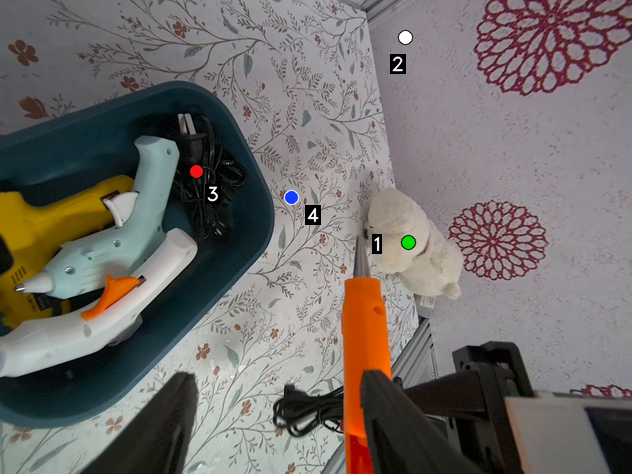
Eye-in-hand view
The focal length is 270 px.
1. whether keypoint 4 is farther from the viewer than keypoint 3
yes
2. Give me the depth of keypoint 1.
about 478 mm
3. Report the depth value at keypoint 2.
about 625 mm
